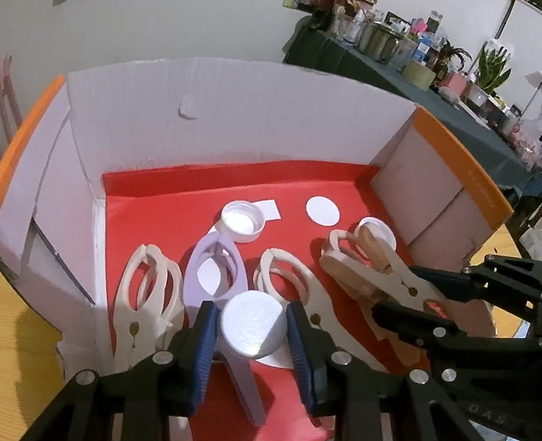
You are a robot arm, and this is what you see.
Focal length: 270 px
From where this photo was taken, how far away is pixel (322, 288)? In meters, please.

I'd say 0.158 m.

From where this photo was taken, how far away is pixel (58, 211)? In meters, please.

I'd say 0.097 m.

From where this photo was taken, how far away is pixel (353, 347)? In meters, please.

I'd say 0.137 m.

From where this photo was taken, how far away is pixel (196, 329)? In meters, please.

I'd say 0.092 m.

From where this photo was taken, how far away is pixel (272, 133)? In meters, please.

I'd say 0.190 m.

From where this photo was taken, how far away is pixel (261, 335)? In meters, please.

I'd say 0.105 m.

